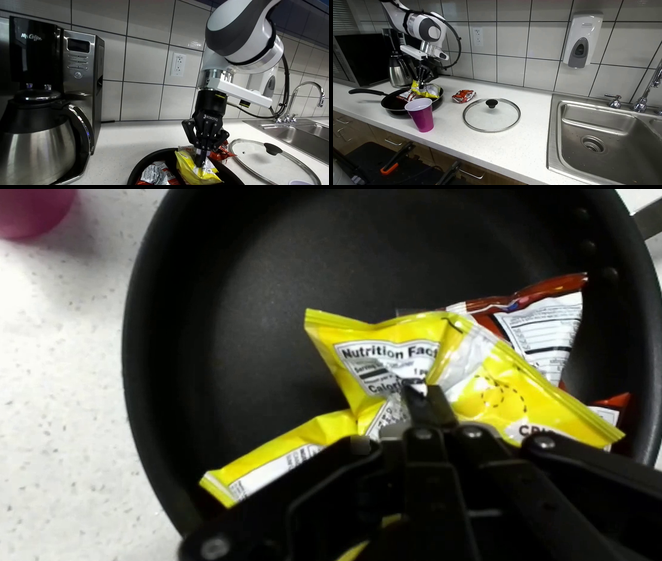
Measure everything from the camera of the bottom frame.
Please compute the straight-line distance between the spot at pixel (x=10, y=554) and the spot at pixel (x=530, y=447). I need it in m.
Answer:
0.252 meters.
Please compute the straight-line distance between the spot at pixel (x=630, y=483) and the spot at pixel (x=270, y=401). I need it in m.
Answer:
0.180 meters.
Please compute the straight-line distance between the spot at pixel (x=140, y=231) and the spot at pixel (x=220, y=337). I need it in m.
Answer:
0.074 meters.
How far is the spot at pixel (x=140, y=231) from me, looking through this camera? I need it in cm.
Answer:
24.4 centimeters.
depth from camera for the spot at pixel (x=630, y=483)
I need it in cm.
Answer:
10.1 centimeters.
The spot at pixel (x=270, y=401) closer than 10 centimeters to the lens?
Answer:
No.
